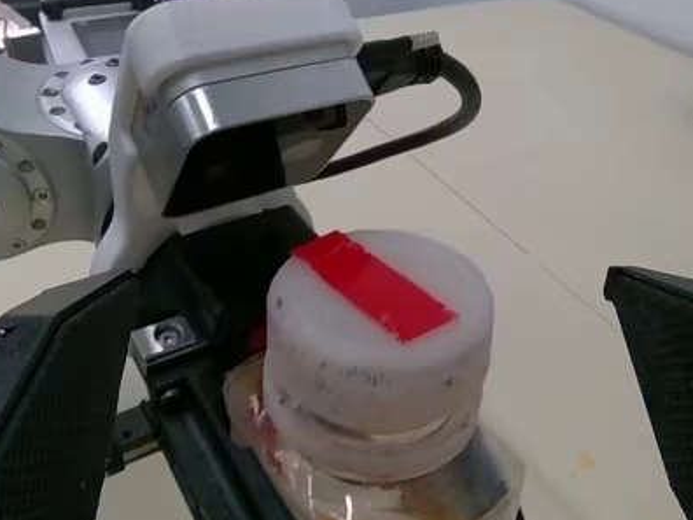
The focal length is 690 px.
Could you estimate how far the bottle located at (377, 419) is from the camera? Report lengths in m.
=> About 0.107 metres from the camera.
